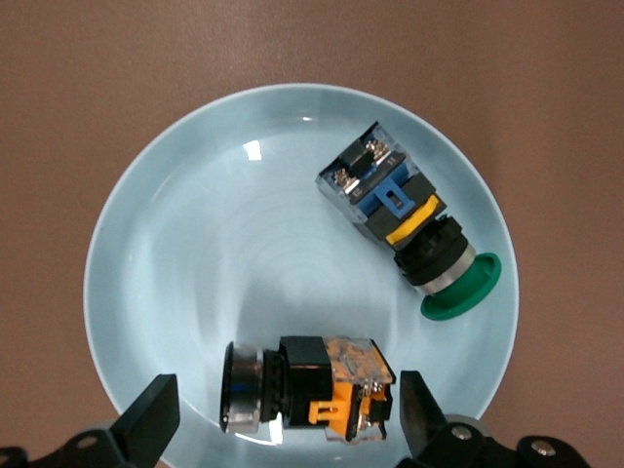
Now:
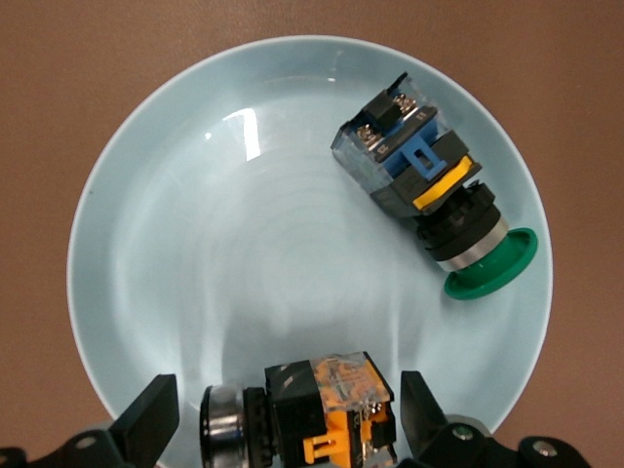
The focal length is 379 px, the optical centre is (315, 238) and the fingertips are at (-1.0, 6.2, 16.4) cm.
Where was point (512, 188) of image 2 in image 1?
[480, 215]
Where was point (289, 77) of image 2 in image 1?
[277, 118]
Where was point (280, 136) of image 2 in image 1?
[271, 169]
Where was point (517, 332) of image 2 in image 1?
[489, 342]
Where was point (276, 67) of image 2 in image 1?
[264, 111]
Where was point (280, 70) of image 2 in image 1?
[268, 113]
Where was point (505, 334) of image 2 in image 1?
[478, 346]
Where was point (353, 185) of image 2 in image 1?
[337, 213]
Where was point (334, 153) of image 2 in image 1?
[318, 187]
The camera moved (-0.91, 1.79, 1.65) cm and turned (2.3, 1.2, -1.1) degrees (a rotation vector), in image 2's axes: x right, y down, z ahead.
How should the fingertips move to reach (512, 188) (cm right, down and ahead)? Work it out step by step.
In image 1: (480, 215)
Lens distortion: small
With the camera's turn undone = (480, 215) rotated by (-2.3, -1.2, 1.1) degrees = (471, 233)
Shift in y = 233 − 188 = 45 px
Pixels from centre = 233 − 238 = -5 px
Depth = (focal length × move down − pixels from centre × move ahead) ÷ shift = (379 × 1.79 − (-5) × 1.65) ÷ 45 = (678.41 − (-8.25)) ÷ 45 = 686.66 ÷ 45 = 15.3 cm
Right of the camera = (x − centre x) × depth ÷ focal length = (512 − 315) × 15.3 ÷ 379 = 8.0 cm
Down from the camera = (y − centre y) × depth ÷ focal length = (188 − 238) × 15.3 ÷ 379 = -2.0 cm
Offset = (right, down, depth) − fingertips = (8.0, -2.0, 15.3) − (-1.0, 6.2, 16.4) = (9.0, -8.2, -1.1) cm
Would the fingertips close on that exact spot? no
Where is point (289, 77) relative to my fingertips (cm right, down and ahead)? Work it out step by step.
In image 1: (277, 118)
Lens distortion: small
With the camera's turn undone = (277, 118) rotated by (-2.3, -1.2, 1.1) degrees = (272, 134)
Shift in y = 134 − 77 = 57 px
Pixels from centre = 134 − 238 = -104 px
Depth = (focal length × move down − pixels from centre × move ahead) ÷ shift = (379 × 1.79 − (-104) × 1.65) ÷ 57 = (678.41 − (-171.6)) ÷ 57 = 850.01 ÷ 57 = 14.9 cm
Right of the camera = (x − centre x) × depth ÷ focal length = (289 − 315) × 14.9 ÷ 379 = -1.0 cm
Down from the camera = (y − centre y) × depth ÷ focal length = (77 − 238) × 14.9 ÷ 379 = -6.3 cm
Offset = (right, down, depth) − fingertips = (-1.0, -6.3, 14.9) − (-1.0, 6.2, 16.4) = (0.0, -12.5, -1.5) cm
Would the fingertips close on that exact spot? no
